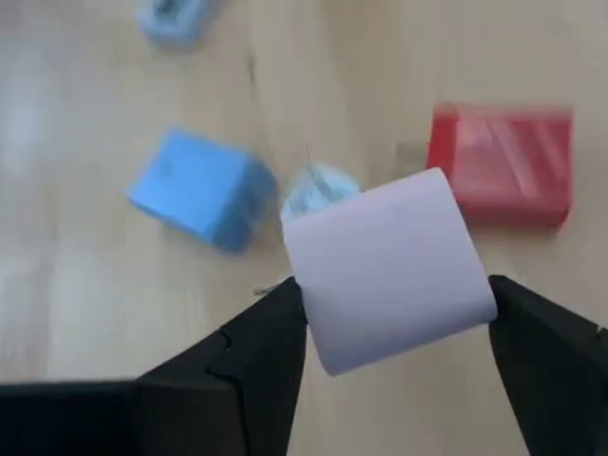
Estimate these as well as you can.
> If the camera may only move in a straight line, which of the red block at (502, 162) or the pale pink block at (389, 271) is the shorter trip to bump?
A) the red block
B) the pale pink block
B)
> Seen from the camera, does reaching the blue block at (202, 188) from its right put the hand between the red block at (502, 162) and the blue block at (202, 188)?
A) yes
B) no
A)
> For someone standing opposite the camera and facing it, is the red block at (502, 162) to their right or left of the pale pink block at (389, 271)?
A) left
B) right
A)
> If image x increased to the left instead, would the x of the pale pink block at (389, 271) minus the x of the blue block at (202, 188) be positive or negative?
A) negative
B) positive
A)
